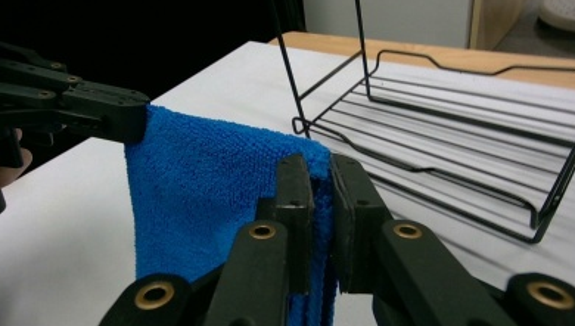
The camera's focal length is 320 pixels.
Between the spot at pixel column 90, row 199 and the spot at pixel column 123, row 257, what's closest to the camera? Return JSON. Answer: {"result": "spot at pixel column 123, row 257"}
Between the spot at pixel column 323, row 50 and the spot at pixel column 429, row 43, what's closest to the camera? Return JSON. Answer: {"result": "spot at pixel column 323, row 50"}
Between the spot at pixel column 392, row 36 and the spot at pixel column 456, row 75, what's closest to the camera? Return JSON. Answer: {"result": "spot at pixel column 456, row 75"}
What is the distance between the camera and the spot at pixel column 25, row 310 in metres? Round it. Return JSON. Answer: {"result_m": 0.28}
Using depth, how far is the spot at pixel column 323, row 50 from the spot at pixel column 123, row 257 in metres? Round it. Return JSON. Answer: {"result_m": 0.44}
